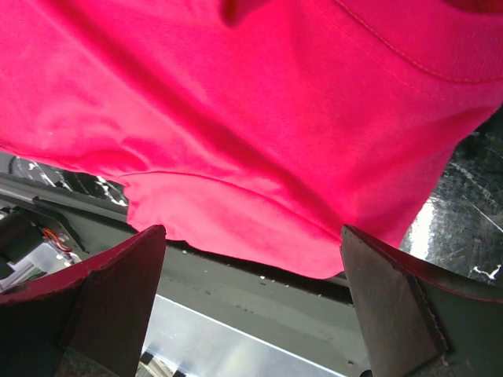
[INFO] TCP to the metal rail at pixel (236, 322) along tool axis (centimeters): 3
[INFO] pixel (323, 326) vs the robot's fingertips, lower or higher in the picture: lower
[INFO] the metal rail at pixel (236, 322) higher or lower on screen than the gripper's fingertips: lower
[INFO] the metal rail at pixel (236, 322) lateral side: left
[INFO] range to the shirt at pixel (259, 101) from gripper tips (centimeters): 6
